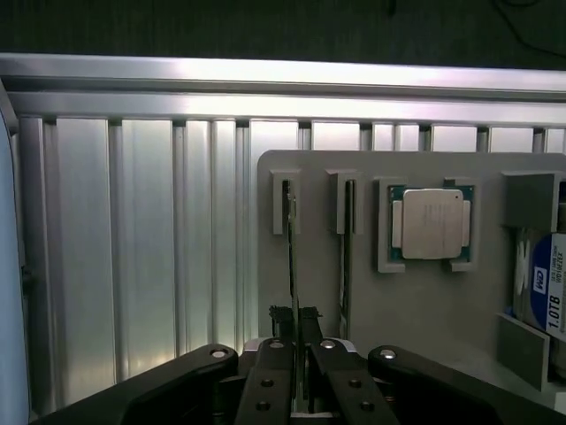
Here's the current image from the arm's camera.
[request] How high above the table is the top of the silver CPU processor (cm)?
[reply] The top of the silver CPU processor is 2.4 centimetres above the table.
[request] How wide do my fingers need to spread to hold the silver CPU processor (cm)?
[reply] To fit around the silver CPU processor, the fingers should spread 4.9 centimetres.
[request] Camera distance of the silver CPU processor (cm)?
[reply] The silver CPU processor appears at a camera distance of 20.9 centimetres.
